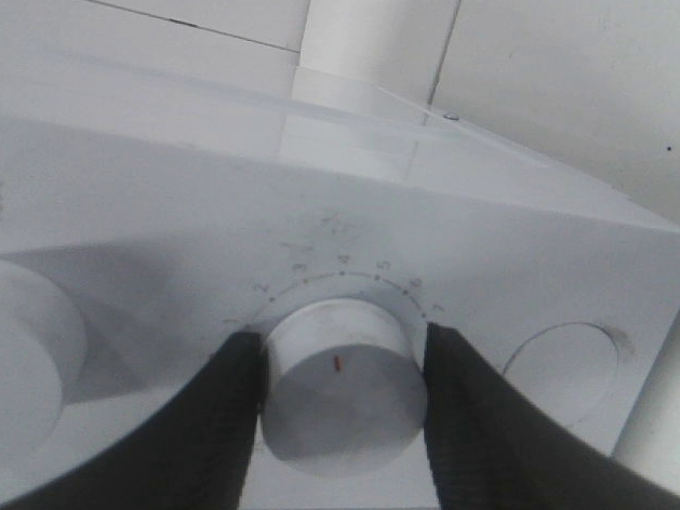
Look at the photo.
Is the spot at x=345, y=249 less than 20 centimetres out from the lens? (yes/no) Yes
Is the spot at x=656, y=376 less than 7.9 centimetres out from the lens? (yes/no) No
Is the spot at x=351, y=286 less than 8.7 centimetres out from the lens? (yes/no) No
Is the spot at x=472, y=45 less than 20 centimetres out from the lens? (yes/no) No
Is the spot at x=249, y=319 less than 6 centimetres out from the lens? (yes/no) No
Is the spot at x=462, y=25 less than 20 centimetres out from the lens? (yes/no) No
